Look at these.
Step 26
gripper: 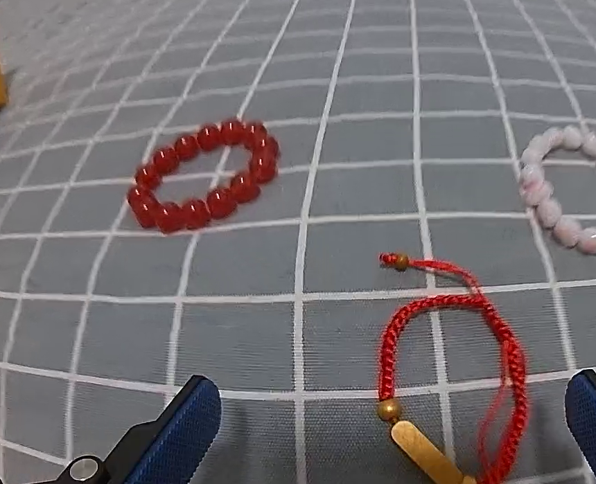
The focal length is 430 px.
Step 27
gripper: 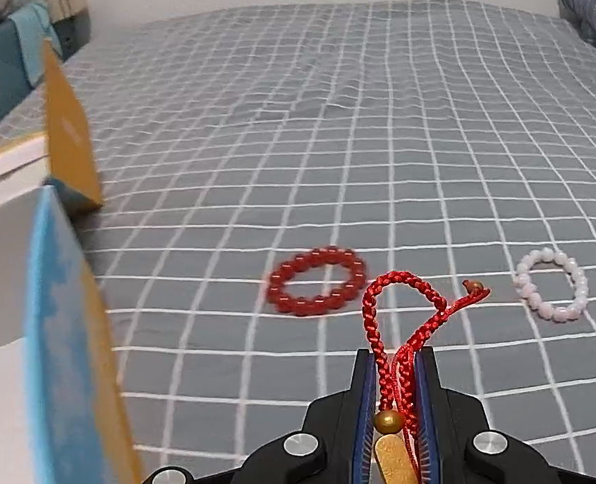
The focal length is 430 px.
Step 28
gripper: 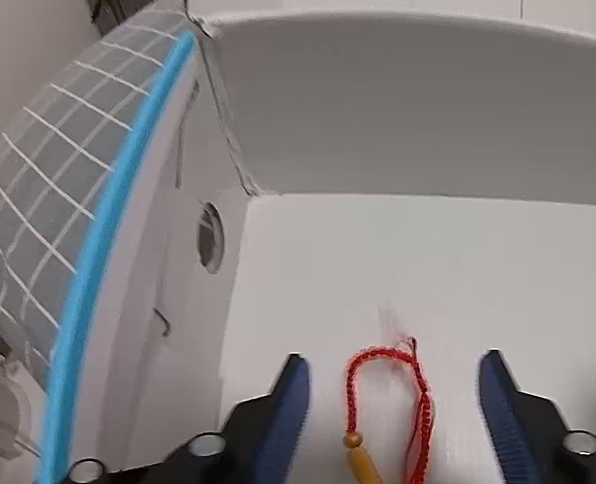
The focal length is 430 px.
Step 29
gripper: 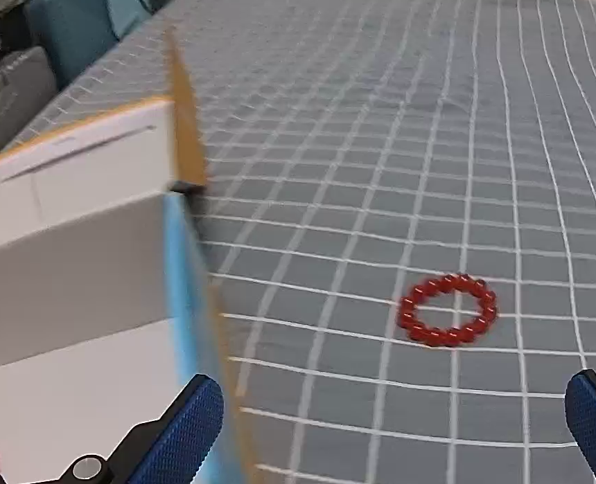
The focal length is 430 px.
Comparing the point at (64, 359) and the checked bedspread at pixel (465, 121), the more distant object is the checked bedspread at pixel (465, 121).
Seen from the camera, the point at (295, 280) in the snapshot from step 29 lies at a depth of 14 inches.
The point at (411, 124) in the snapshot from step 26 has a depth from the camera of 8 inches.
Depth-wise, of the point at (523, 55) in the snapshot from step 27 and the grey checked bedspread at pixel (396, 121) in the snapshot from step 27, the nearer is the grey checked bedspread at pixel (396, 121) in the snapshot from step 27.
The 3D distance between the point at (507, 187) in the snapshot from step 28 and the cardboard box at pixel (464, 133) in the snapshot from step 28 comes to 2 inches.
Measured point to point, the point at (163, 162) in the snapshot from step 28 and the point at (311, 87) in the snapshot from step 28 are 3 inches apart.
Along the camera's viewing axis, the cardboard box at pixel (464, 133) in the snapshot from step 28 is 8 inches out.
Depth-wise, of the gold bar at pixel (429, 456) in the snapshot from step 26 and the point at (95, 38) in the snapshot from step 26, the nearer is the gold bar at pixel (429, 456) in the snapshot from step 26.
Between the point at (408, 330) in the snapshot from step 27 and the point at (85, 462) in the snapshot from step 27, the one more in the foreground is the point at (85, 462) in the snapshot from step 27.
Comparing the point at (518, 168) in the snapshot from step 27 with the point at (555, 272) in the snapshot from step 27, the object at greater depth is the point at (518, 168) in the snapshot from step 27.
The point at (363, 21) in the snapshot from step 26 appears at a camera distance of 12 inches.
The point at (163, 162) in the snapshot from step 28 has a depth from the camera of 6 inches.
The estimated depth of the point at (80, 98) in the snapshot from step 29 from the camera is 30 inches.
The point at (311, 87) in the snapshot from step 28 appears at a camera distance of 8 inches.
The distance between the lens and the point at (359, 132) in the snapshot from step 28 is 8 inches.
